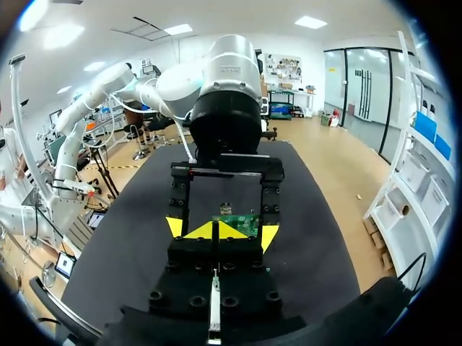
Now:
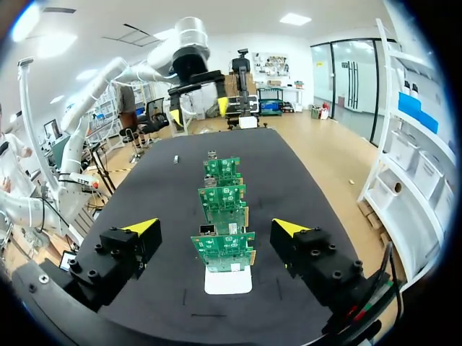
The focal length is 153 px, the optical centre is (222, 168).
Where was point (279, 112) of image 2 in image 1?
[289, 116]
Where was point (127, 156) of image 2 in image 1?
[131, 153]
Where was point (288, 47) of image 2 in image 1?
[301, 50]
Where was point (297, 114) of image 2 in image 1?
[306, 119]
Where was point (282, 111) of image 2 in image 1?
[292, 115]
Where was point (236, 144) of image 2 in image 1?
hidden
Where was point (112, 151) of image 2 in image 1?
[116, 146]
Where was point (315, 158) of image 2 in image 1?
[323, 169]
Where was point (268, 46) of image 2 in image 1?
[281, 48]
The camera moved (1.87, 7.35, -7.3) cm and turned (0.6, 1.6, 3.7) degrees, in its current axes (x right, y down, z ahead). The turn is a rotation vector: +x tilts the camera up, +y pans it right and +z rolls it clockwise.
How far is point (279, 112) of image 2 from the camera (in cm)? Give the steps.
In image 1: (289, 116)
Lens distortion: too large to triangulate
Depth by eye ≈ 346.9 cm
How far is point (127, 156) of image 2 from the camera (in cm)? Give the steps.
In image 1: (131, 153)
Lens distortion: too large to triangulate
Depth by eye ≈ 262.8 cm
